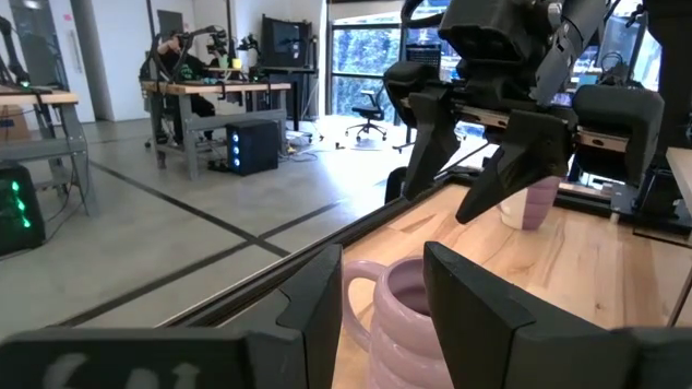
Q1. If I'm looking through this camera, how far away is the point at (487, 124) (feet)?
A1. 0.9 ft

Q2. Determine whether the point at (330, 126) or the point at (189, 255) is closer to the camera.
A2. the point at (189, 255)

Q3. Would the point at (22, 47) be more than 8 ft from the camera in this shot? True or false?
A3. true

